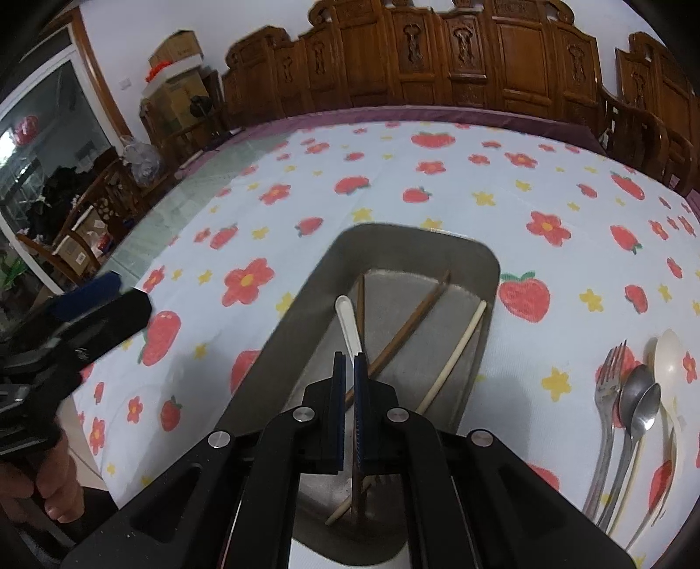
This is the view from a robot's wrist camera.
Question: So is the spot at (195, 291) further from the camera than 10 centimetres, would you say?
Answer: Yes

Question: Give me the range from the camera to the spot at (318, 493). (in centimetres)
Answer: 14.3 centimetres, roughly.

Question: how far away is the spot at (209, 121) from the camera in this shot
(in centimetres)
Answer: Its depth is about 133.9 centimetres.

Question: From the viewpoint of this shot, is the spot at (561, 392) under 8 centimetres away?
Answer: No

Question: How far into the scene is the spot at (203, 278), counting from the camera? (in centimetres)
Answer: Estimated at 31.6 centimetres.

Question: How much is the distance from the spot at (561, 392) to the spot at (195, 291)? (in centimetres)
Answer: Approximately 39.1 centimetres.

